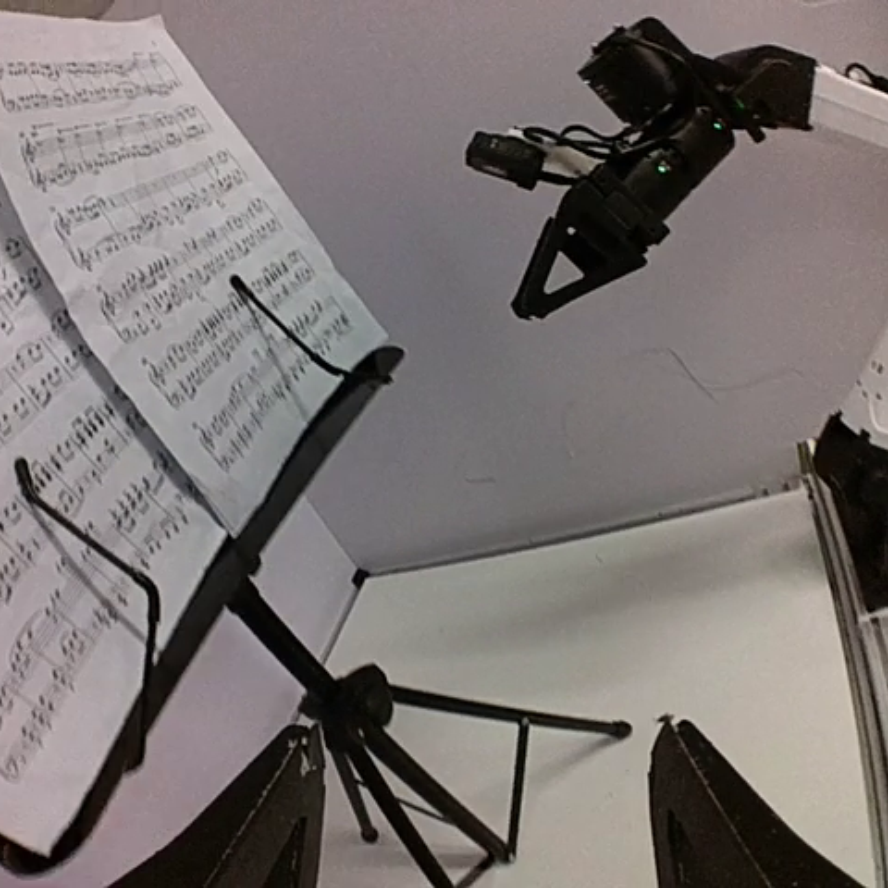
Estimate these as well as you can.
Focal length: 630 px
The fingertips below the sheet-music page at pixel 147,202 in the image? Yes
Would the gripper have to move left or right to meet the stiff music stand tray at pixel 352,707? Left
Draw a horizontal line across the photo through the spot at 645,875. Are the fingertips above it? Yes
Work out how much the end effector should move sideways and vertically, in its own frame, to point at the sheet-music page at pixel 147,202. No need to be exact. 19 centimetres to the left; 8 centimetres up
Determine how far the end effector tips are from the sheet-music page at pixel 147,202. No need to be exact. Approximately 33 centimetres
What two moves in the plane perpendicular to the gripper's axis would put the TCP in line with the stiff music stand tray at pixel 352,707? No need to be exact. 9 centimetres to the left; 23 centimetres down
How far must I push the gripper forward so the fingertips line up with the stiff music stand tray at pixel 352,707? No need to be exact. Approximately 20 centimetres
